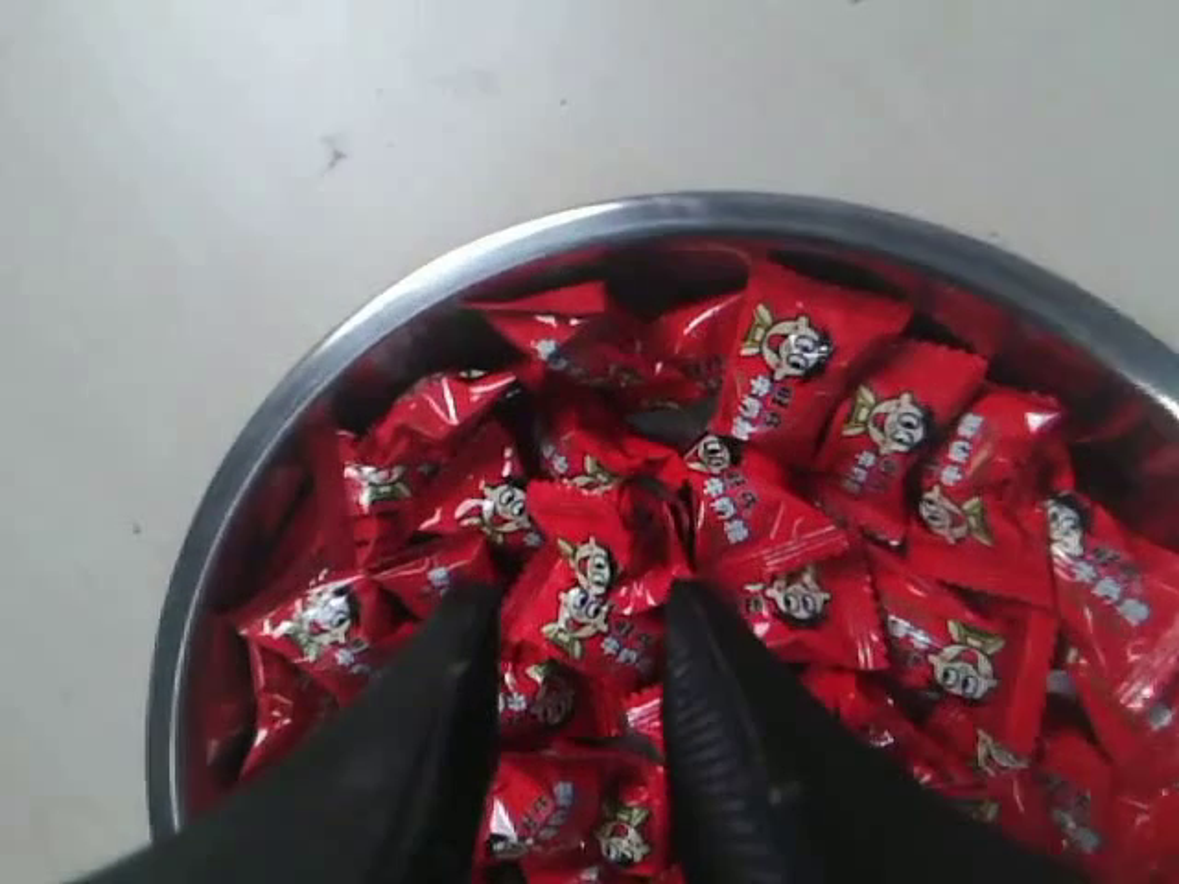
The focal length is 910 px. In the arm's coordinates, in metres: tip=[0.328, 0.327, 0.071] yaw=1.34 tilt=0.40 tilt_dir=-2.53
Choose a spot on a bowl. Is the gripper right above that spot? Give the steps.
Bowl: pixel (677, 247)
Spot straight below the gripper: (672, 538)
Error right in the image ~ 0.000 m
Error up in the image ~ 0.057 m
Image right, in the arm's axes = (cos(yaw), sin(yaw)) = (cos(1.34), sin(1.34)) = (0.229, 0.973)
Image up, in the arm's axes = (-sin(yaw), cos(yaw)) = (-0.973, 0.229)
Move = error right * image right + error up * image up = 0.000 * (0.229, 0.973) + 0.057 * (-0.973, 0.229) = (-0.055, 0.013) m
Goal = tip + move = (0.328, 0.327) + (-0.055, 0.013) = (0.273, 0.340) m
Length of the move = sqrt((-0.055)**2 + 0.013**2) = 0.057 m
Lined up (within 0.02 m)? 0.057 >= 0.02, so no
